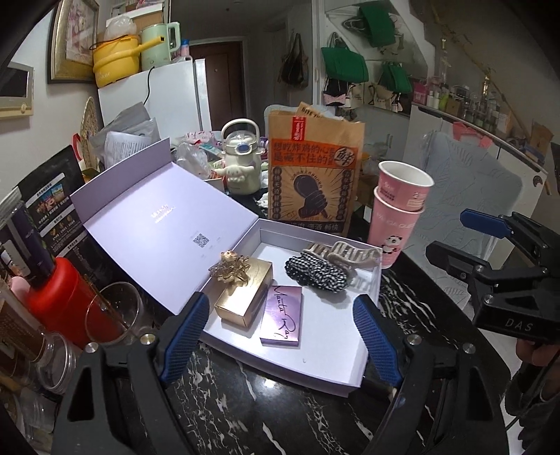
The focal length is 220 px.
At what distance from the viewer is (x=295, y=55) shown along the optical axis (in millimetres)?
1593

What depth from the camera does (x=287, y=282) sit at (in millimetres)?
341

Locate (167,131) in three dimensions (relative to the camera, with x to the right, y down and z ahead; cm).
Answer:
(-50.6, -47.9, 79.2)

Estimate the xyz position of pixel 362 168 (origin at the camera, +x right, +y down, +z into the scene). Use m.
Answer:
(0.798, -0.650, 1.873)

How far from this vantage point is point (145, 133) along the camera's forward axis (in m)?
0.44

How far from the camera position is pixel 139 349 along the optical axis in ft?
0.21

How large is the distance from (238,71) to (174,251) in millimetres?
3945

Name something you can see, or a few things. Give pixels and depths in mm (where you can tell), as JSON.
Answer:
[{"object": "red jar", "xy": [67, 301]}, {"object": "brown paper bag", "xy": [312, 182], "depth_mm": 342}, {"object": "black-and-white checked scrunchie", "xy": [315, 275], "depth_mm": 301}, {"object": "lilac gift box", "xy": [336, 371], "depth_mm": 227}, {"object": "gold flower-shaped clip", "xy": [231, 270], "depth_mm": 290}, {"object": "purple palette", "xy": [282, 317], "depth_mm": 275}]

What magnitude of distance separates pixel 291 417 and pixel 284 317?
0.14 meters

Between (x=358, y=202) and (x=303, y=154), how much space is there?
1709mm

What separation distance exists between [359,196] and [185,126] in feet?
5.11

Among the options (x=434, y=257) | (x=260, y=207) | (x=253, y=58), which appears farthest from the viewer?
(x=253, y=58)

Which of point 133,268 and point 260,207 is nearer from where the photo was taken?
point 133,268

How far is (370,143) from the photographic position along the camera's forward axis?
6.333ft

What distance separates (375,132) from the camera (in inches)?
77.26

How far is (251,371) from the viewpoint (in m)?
0.23

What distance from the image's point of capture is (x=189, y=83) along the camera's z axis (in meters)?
0.71

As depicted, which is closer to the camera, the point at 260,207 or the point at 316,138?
the point at 316,138
